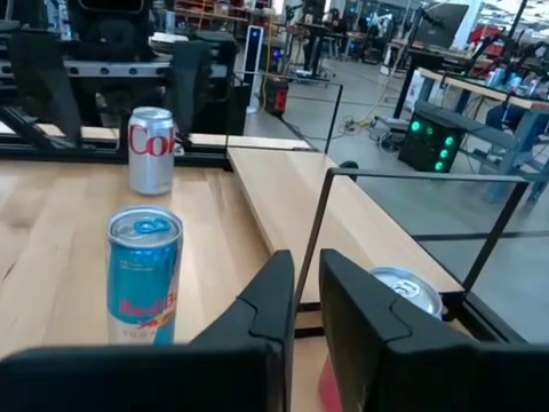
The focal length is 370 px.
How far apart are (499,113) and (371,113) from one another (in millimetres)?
1350

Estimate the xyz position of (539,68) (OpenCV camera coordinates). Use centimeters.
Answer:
(206.0, -107.2, 291.9)

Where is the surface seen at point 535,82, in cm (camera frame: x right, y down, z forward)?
(200.7, -94.4, 288.2)

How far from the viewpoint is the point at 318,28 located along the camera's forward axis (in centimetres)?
446.4

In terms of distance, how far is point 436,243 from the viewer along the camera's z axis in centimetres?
231.5

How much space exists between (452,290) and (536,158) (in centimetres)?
360.1

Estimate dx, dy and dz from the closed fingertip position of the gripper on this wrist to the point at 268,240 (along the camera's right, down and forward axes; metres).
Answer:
(-0.016, 0.023, 0.331)

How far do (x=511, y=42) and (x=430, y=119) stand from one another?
0.889 m

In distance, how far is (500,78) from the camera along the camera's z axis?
3.062m

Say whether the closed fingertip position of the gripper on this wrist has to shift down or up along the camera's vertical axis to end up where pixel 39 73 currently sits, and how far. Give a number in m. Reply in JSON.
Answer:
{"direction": "up", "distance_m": 0.101}

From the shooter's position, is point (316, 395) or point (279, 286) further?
point (316, 395)

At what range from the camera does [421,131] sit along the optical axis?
3414 millimetres

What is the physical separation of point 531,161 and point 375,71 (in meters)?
2.305

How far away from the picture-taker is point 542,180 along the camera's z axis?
127.09 inches

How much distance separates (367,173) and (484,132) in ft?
10.586

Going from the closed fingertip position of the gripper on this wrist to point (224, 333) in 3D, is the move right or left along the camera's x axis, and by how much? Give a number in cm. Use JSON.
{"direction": "left", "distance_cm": 1.6}

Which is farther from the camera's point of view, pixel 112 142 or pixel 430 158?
pixel 430 158

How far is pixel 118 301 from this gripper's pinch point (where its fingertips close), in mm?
191

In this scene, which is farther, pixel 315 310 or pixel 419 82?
pixel 419 82

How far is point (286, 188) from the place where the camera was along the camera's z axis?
57.1 cm

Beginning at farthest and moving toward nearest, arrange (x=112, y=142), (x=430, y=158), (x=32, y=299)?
(x=430, y=158) → (x=112, y=142) → (x=32, y=299)

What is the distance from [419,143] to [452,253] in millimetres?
1486

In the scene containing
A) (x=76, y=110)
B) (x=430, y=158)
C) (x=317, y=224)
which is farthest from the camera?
(x=430, y=158)

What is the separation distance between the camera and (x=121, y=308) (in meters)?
0.255

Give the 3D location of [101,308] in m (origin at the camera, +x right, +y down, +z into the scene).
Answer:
(-0.168, 0.099, 0.357)

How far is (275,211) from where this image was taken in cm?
50.0

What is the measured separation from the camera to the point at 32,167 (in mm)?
583
